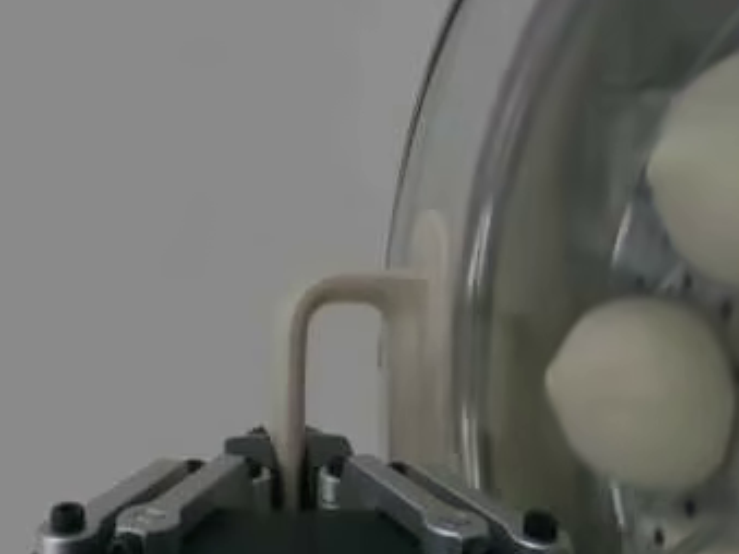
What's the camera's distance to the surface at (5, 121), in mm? approximately 472 millimetres
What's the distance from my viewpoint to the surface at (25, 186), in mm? approximately 485 millimetres
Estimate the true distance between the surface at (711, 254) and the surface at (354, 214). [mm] approximately 316 millimetres
